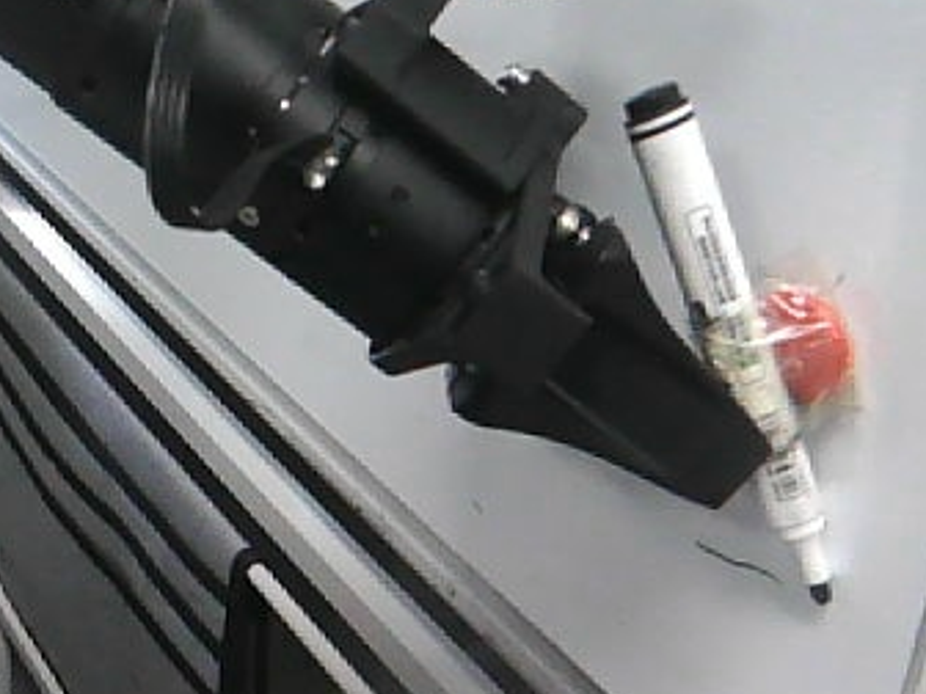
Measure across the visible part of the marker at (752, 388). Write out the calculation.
True span ~ 13.4 cm
Endpoints: (651, 92), (826, 603)
Span in the image = sqrt((826 - 651)**2 + (603 - 92)**2) = 540 px
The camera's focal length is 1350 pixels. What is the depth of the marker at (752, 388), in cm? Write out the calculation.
Depth = focal length * true span / span in the image = 1350 * 13.4 / 540 = 33.5 cm
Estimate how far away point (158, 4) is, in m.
0.287
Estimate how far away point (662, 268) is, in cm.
36.6
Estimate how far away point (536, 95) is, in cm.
30.1
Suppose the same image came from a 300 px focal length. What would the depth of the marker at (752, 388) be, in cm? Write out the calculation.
Depth = focal length * true span / span in the image = 300 * 13.4 / 540 = 7.4 cm
